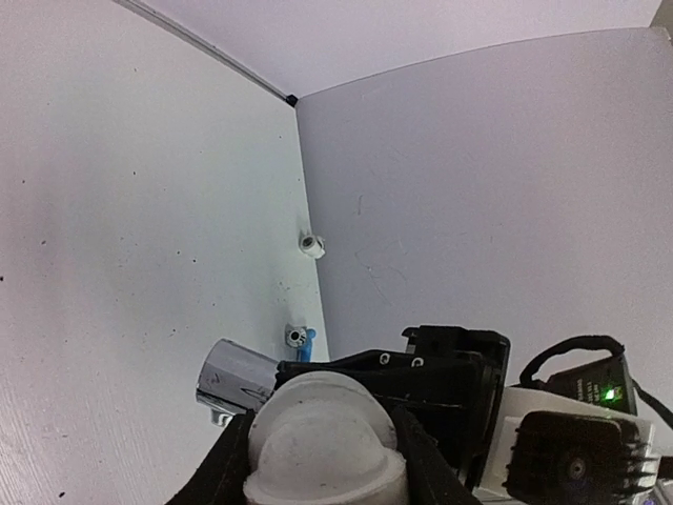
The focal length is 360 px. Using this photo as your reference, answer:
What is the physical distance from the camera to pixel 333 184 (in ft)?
2.670

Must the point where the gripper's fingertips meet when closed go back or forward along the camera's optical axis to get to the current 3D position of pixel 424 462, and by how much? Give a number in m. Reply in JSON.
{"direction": "back", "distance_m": 0.027}

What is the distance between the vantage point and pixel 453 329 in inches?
6.78

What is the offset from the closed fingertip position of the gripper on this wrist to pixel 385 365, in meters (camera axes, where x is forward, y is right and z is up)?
(0.070, 0.027, -0.005)

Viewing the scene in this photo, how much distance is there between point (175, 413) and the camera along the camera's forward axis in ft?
1.230

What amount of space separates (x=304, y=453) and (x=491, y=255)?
69.9 cm

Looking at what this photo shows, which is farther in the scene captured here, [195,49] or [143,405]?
[195,49]

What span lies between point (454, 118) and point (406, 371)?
706 millimetres

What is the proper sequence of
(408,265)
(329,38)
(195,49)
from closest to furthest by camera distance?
(195,49) < (329,38) < (408,265)

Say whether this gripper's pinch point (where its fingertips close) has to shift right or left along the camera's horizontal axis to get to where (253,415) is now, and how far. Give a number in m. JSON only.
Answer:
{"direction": "left", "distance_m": 0.020}

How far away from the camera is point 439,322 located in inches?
28.29

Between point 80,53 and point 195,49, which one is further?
point 195,49

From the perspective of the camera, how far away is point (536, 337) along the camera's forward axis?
633 millimetres

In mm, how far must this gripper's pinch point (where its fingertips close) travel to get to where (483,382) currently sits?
74

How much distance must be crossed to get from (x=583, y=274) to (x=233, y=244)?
26.26 inches

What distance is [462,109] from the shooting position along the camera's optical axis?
701 millimetres

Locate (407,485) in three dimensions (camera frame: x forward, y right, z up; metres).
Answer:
(0.068, 0.018, -0.055)

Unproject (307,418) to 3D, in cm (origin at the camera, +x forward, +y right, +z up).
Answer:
(7.5, -0.5, -3.9)

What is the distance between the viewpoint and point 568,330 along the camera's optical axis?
1.986 feet

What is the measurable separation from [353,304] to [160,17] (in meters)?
0.682

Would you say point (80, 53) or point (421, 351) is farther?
point (80, 53)

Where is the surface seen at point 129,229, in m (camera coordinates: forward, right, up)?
(0.367, -0.226, 0.018)

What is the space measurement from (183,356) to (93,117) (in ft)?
1.006

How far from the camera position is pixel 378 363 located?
6.47 inches

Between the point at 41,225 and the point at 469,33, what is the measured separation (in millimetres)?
798

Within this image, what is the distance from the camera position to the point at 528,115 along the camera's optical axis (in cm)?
64.2

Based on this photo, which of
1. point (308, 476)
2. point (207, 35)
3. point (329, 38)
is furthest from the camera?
point (329, 38)
